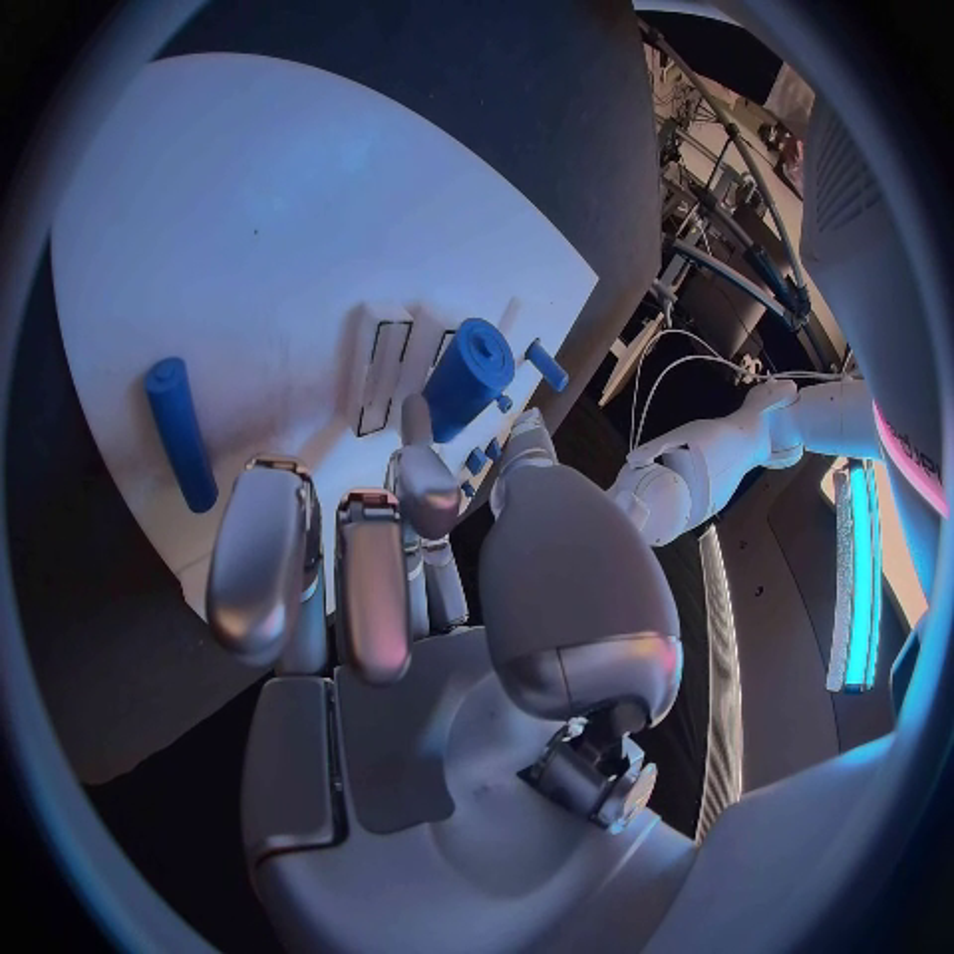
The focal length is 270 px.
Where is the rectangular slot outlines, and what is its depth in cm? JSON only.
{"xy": [386, 376], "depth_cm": 12.1}
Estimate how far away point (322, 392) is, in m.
0.111
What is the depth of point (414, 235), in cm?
9.3
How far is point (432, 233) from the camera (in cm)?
9.8
